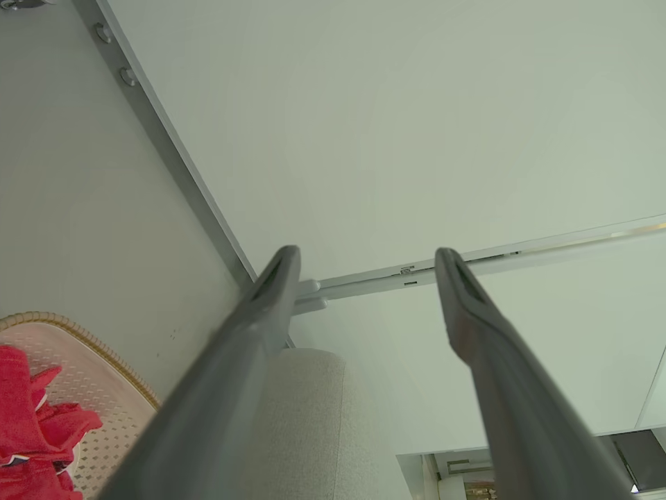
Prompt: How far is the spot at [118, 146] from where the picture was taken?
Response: 682mm.

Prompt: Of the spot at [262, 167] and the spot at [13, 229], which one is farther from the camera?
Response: The spot at [262, 167].

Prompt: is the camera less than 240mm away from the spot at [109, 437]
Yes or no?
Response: No.

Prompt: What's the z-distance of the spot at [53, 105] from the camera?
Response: 564mm.

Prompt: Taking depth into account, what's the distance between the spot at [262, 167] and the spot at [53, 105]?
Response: 368mm.

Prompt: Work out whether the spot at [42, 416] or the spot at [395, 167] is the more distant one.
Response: The spot at [395, 167].

